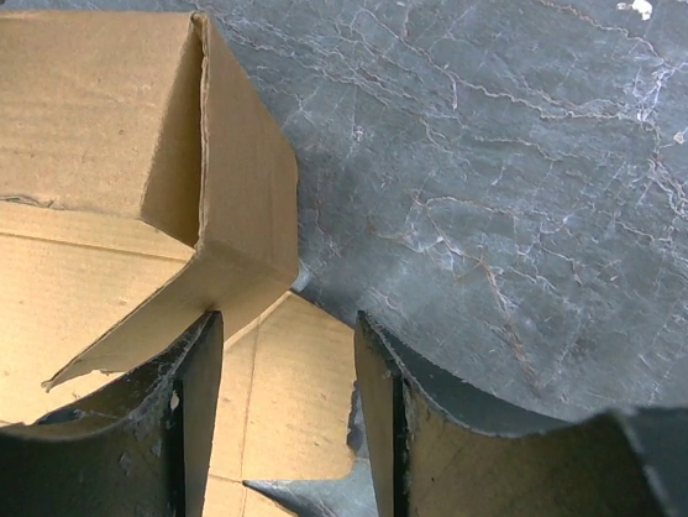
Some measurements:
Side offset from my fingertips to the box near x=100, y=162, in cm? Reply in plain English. The lateral move that lines the hand up with the box near x=100, y=162 is 3.9 centimetres left.
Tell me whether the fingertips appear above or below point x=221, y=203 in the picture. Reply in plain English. The fingertips appear below point x=221, y=203 in the picture.
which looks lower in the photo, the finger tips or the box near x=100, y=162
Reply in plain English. The finger tips are lower in the photo.
